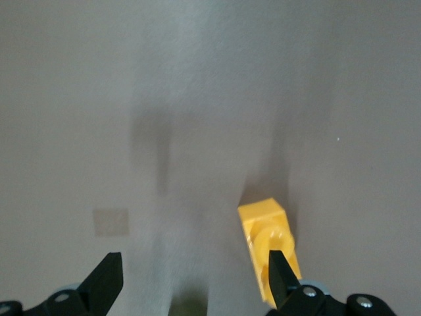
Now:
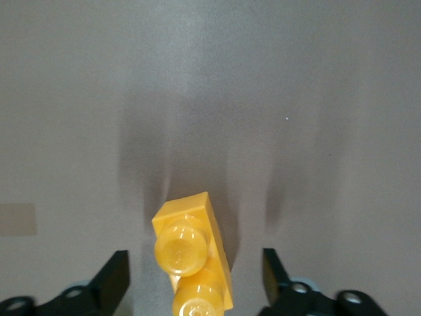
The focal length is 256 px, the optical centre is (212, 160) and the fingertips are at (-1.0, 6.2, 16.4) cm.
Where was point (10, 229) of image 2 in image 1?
[107, 230]
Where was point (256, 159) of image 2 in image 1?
[312, 172]
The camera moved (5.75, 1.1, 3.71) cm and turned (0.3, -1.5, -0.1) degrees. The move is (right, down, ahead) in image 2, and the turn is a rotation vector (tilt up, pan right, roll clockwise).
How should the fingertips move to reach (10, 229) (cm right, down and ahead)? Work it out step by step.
Same point in image 1: (107, 230)
Lens distortion: small
Corrected for the turn = (107, 230) rotated by (-0.3, 1.5, 0.1) degrees = (114, 231)
Parallax in x = 114 - 10 = 104 px
Pixels from centre = 114 - 212 = -98 px
Depth = (focal length · move right - pixels from centre · move ahead) / parallax = (256 · 5.75 - (-98) · 3.71) / 104 = (1472 - (-363.58)) / 104 = 1835.58 / 104 = 17.6 cm
Right of the camera ≈ -14.1 cm
Down from the camera ≈ 4.8 cm
Offset = (right, down, depth) - fingertips = (-14.1, 4.8, 17.6) - (-1.0, 6.2, 16.4) = (-13.1, -1.4, 1.2) cm
Between the fingers? no
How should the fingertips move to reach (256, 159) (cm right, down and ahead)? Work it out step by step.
Same point in image 1: (312, 172)
Lens distortion: small
Corrected for the turn = (312, 172) rotated by (-0.3, 1.5, 0.1) degrees = (320, 174)
Parallax in x = 320 - 256 = 64 px
Pixels from centre = 320 - 212 = 108 px
Depth = (focal length · move right - pixels from centre · move ahead) / parallax = (256 · 5.75 - 108 · 3.71) / 64 = (1472 - 400.68) / 64 = 1071.32 / 64 = 16.7 cm
Right of the camera = (x - centre x) · depth / focal length = (256 - 212) · 16.7 / 256 = 2.9 cm
Down from the camera = (y - centre y) · depth / focal length = (159 - 160) · 16.7 / 256 = -0.1 cm
Offset = (right, down, depth) - fingertips = (2.9, -0.1, 16.7) - (-1.0, 6.2, 16.4) = (3.9, -6.3, 0.3) cm
Between the fingers? no
